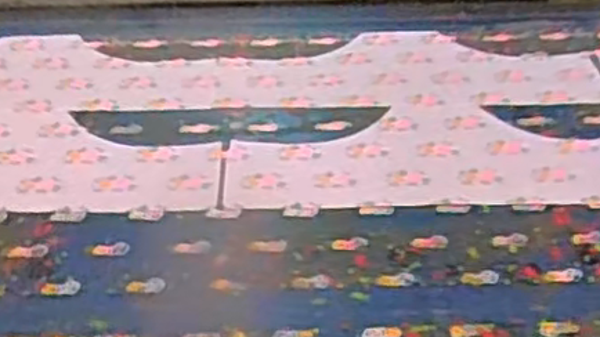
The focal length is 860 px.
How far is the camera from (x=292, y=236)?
82.5cm

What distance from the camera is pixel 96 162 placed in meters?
0.929

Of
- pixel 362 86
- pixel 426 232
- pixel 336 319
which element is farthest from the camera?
pixel 362 86

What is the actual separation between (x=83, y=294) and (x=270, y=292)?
6.55 inches

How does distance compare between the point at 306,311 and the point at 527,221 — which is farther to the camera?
the point at 527,221

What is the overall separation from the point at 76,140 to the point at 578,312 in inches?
22.18

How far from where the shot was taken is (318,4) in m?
1.288

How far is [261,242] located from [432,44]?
0.430 metres

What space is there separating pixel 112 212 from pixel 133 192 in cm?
3.4

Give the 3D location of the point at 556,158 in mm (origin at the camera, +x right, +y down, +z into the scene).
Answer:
(276, -11, 921)

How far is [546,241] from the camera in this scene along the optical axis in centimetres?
80.2

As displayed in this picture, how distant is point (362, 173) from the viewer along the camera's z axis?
0.907m

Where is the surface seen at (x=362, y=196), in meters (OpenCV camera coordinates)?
(0.064, 0.029, 0.869)

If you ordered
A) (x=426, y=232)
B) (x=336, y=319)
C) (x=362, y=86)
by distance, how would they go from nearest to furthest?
(x=336, y=319) → (x=426, y=232) → (x=362, y=86)

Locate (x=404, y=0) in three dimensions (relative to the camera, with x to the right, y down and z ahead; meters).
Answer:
(0.154, -0.246, 1.279)

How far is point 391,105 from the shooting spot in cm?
100.7

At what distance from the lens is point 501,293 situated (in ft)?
2.468

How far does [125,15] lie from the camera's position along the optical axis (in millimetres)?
1294

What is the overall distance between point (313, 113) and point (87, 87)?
28.1 cm

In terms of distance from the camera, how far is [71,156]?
0.939m

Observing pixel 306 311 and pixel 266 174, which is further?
pixel 266 174

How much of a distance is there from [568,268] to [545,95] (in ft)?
1.000

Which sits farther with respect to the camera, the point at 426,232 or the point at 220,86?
the point at 220,86
